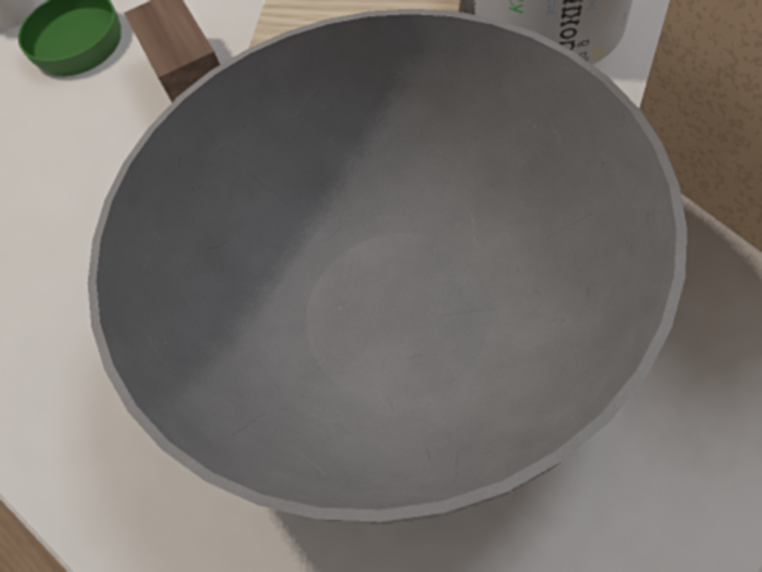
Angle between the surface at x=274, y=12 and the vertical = 90°
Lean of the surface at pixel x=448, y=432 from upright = 52°
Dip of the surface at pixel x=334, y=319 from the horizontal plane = 0°
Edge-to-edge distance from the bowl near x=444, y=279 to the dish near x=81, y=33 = 15.2 cm
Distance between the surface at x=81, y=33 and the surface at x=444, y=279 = 27.4 cm
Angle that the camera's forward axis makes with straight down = 29°
